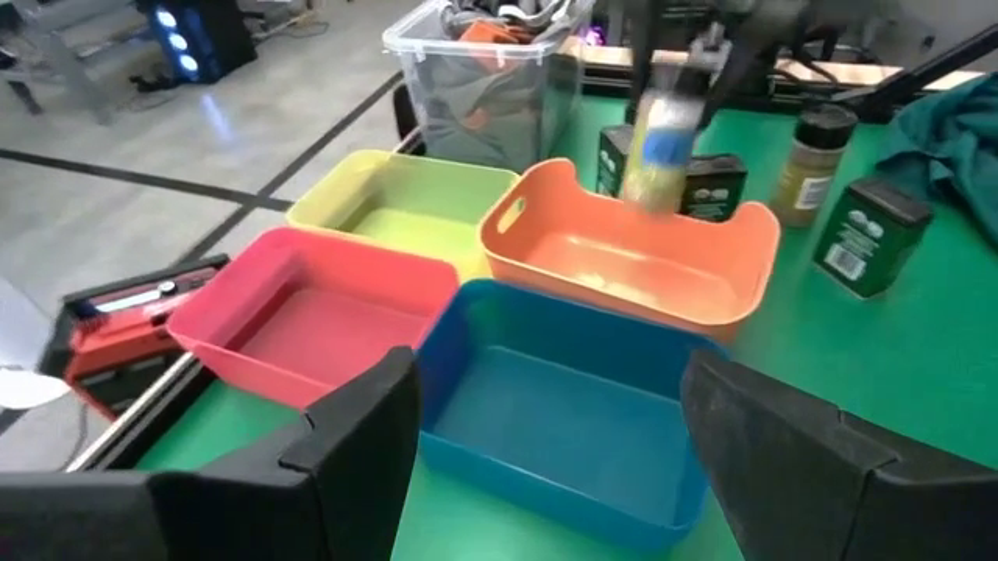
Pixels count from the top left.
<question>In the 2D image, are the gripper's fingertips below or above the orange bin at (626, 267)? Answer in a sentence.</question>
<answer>The gripper's fingertips appear below the orange bin at (626, 267) in the 2D image.</answer>
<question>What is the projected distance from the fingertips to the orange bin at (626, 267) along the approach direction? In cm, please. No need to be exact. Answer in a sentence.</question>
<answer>The orange bin at (626, 267) lies ahead of the gripper tips, along the gripper axis, by 34 cm.</answer>
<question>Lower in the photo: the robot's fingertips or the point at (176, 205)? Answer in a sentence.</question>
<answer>The robot's fingertips are lower in the photo.</answer>
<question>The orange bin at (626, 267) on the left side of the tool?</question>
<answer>No</answer>
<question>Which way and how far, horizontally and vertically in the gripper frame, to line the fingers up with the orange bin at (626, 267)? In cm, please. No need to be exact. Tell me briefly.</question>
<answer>The gripper should go 10 cm right and 9 cm down.</answer>
